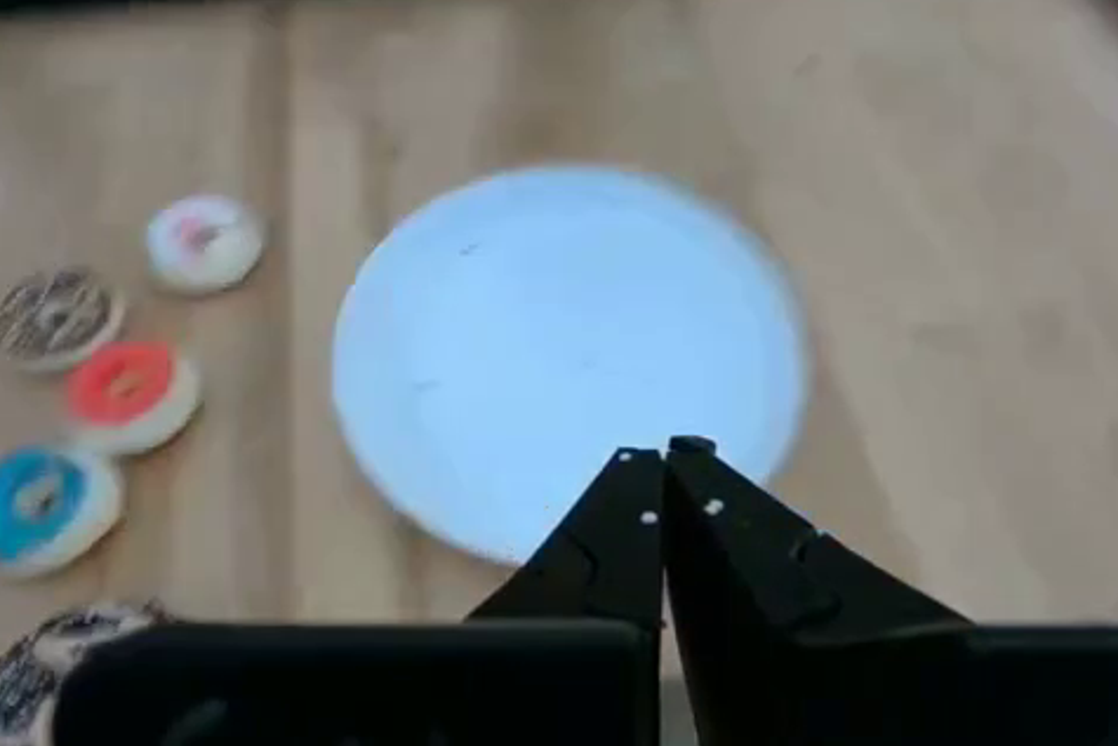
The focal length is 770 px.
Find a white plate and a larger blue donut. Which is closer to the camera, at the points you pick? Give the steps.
White plate: pixel (568, 323), depth ≈ 35.1 cm
Larger blue donut: pixel (12, 535), depth ≈ 26.9 cm
Compare the depths: 26.9 < 35.1
Answer: larger blue donut
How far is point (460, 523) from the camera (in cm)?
29.1
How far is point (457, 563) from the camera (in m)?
0.290
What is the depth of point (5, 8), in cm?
45.5
